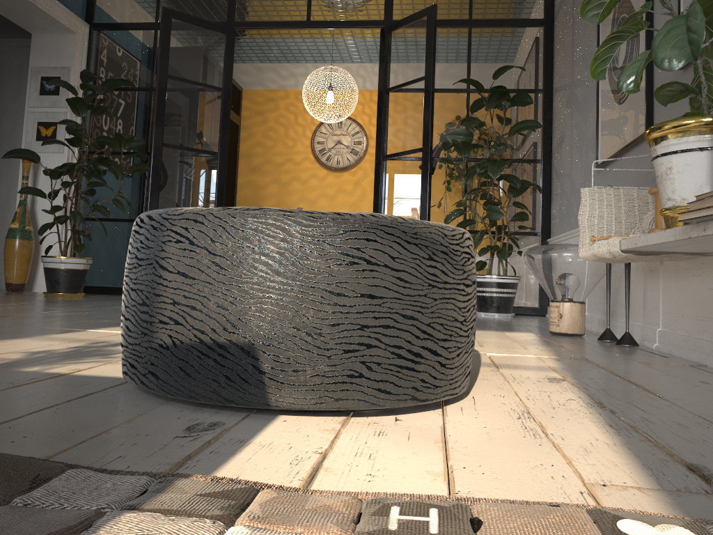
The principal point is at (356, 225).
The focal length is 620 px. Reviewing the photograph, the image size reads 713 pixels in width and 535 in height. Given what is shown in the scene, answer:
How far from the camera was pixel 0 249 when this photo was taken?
5.62 m

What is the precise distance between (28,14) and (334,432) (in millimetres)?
5215

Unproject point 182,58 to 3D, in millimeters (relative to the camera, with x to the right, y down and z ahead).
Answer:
(-1412, -1347, 4987)

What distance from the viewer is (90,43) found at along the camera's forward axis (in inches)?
214

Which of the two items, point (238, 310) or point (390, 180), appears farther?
point (390, 180)

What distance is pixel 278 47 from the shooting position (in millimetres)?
7454

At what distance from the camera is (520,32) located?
5.00 m

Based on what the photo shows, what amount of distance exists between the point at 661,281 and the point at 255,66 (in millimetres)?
6580

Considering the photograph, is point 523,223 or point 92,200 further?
point 92,200

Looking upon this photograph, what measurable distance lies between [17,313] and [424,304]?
2.49 metres

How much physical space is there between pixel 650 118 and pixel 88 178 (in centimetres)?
378

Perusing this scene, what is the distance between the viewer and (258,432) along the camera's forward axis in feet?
2.92

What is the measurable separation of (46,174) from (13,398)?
3973 millimetres

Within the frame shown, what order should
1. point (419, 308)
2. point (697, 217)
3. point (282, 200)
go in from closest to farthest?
point (419, 308) < point (697, 217) < point (282, 200)

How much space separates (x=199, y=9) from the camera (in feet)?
17.6

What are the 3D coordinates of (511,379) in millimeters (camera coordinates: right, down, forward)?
(380, 378, 1513)

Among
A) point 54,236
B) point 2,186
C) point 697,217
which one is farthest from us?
point 2,186

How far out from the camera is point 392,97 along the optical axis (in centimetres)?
497

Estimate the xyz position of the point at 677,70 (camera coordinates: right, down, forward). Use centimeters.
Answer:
(123, -59, 236)

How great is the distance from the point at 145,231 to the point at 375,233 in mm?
422

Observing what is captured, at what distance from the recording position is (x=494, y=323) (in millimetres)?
3623

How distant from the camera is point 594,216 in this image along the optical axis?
2462mm

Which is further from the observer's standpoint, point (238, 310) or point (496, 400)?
point (496, 400)
